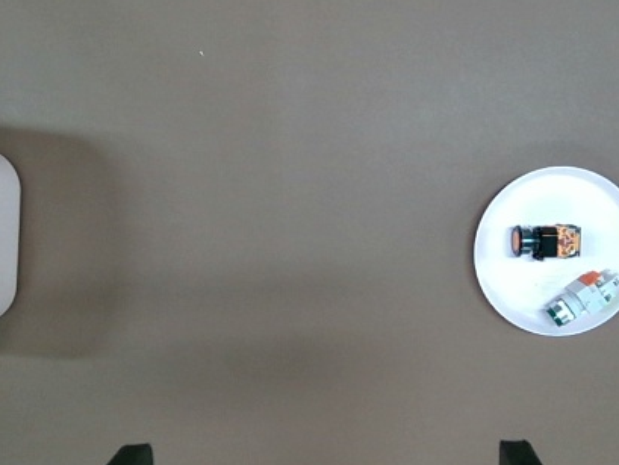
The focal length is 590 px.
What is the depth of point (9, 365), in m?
0.676
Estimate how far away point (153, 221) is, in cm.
65.6
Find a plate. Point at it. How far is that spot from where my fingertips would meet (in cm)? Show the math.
Where the fingertips would meet: at (326, 453), depth ≈ 16.4 cm
Plate: at (551, 196), depth ≈ 64.1 cm
Ahead = object depth − fingertip depth = 64.1 − 16.4 = 47.7 cm
Right of the fingertips ≈ 21.5 cm
Down from the fingertips ≈ -10.8 cm
Distance = √(ahead² + right² + down²) = √(47.7² + 21.5² + (-10.8)²) = 53.4 cm
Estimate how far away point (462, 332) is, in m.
0.662
